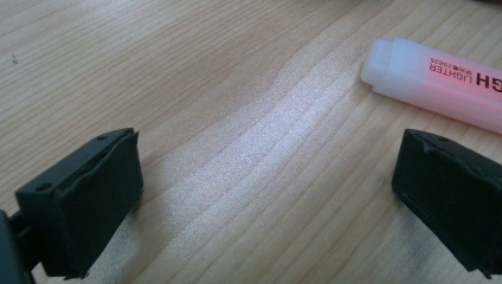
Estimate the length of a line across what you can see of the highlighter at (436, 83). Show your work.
Actual size ≈ 2.4 cm
Edge pixels: (428, 109), (447, 53)
Apparent size = √((447 - 428)² + (109 - 53)²) = 59 px
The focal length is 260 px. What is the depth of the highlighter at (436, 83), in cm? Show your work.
Distance = focal length · actual size / apparent size = 260 · 2.4 / 59 = 10.6 cm
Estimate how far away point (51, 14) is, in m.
0.128
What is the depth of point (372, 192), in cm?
9.5
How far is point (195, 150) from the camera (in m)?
0.101
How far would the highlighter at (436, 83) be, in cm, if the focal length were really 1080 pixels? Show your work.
Distance = focal length · actual size / apparent size = 1080 · 2.4 / 59 = 43.9 cm
